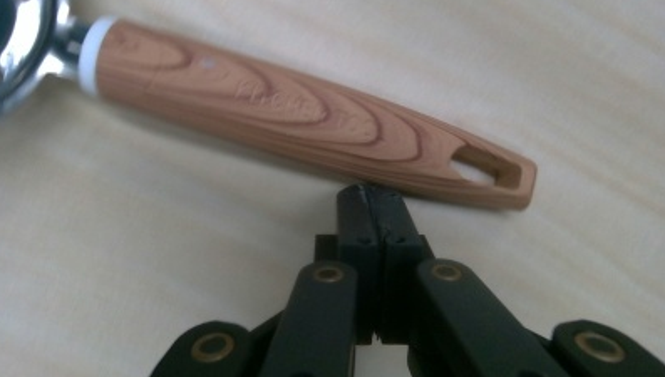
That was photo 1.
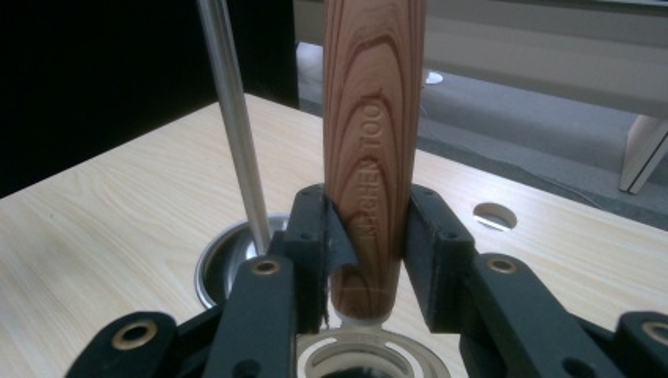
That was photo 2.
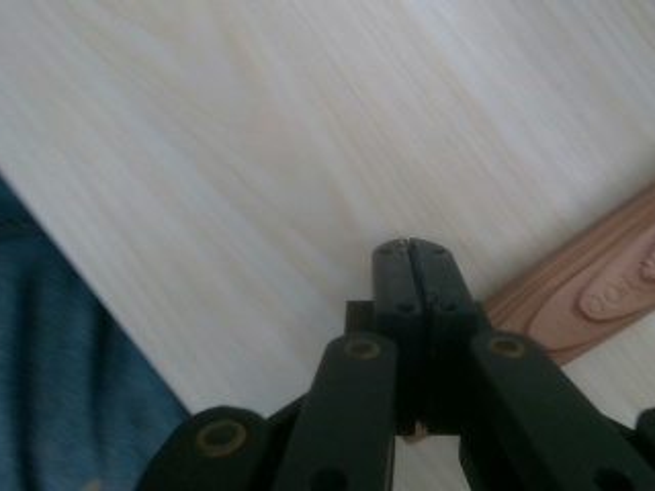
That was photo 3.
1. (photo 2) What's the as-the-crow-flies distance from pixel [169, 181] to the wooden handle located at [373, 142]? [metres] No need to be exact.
Approximately 0.45 meters.
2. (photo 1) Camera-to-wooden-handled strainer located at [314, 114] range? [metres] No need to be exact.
Approximately 0.11 meters.
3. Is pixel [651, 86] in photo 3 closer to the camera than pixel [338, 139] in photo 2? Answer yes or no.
No.
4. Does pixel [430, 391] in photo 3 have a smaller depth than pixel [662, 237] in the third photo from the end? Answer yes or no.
Yes.
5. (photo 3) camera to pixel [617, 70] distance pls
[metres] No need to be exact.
Approximately 0.12 meters.
